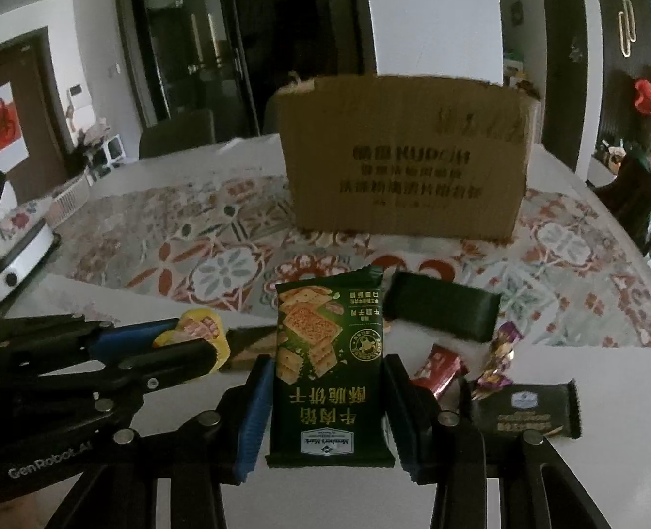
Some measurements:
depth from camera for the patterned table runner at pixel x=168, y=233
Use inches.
Roughly 15.0 inches from the viewpoint.
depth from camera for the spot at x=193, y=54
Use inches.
Roughly 53.9 inches from the viewpoint.
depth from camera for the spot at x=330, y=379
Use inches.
Roughly 4.3 inches from the viewpoint.
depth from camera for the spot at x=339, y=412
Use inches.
Roughly 4.0 inches from the viewpoint.
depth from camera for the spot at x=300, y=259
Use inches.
Roughly 11.4 inches from the viewpoint.
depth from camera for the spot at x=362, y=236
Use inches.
Roughly 12.0 inches from the viewpoint.
